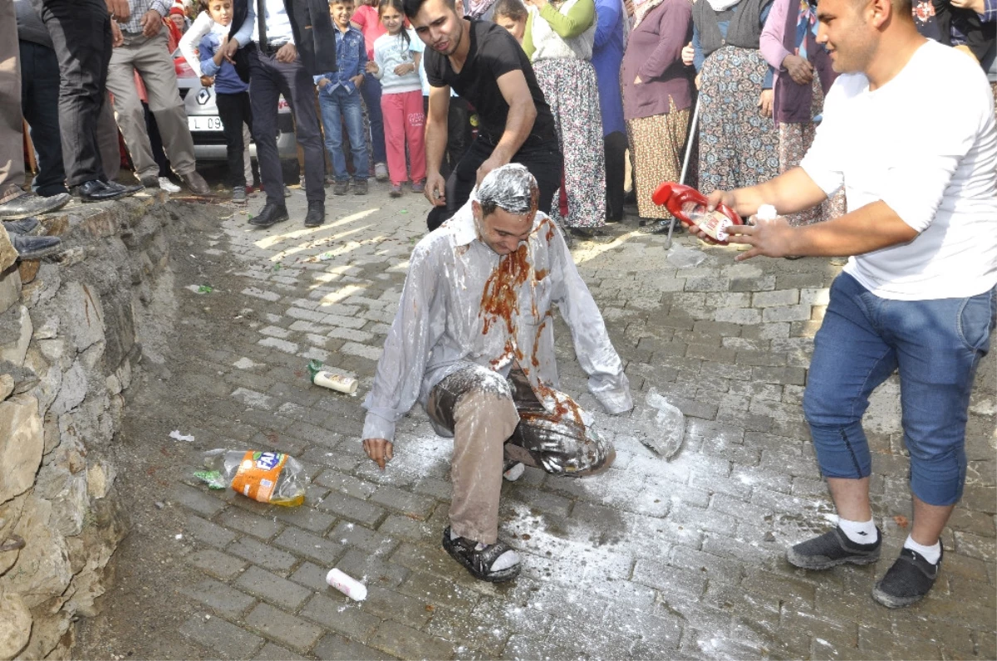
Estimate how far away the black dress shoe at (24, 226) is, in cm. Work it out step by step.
Edges: (5, 228), (40, 223)
True size parallel to the image plane ≈ 16.1 cm
Size in pixels = √((40 − 5)² + (228 − 223)²) = 35 px
Focal length ≈ 790 px
Depth = focal length × true size ÷ size in pixels = 790 × 16.1 ÷ 35 = 363.4 cm
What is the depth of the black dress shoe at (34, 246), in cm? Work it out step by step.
Edges: (9, 239), (61, 243)
True size parallel to the image plane ≈ 21.3 cm
Size in pixels = √((61 − 9)² + (243 − 239)²) = 52 px
Depth = focal length × true size ÷ size in pixels = 790 × 21.3 ÷ 52 = 323.6 cm
